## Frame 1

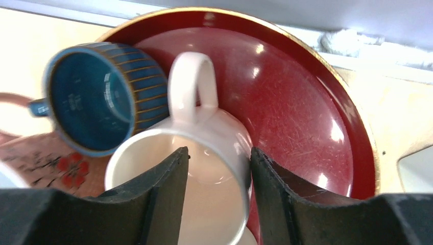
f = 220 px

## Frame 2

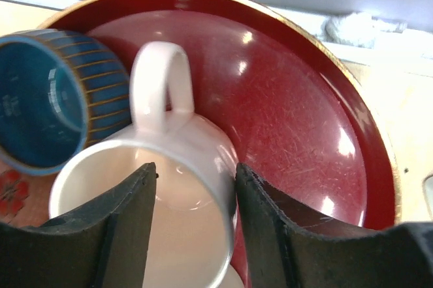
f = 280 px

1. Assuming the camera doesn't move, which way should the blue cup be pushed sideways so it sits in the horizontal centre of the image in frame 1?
Right
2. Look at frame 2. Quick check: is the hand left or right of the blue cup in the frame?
Right
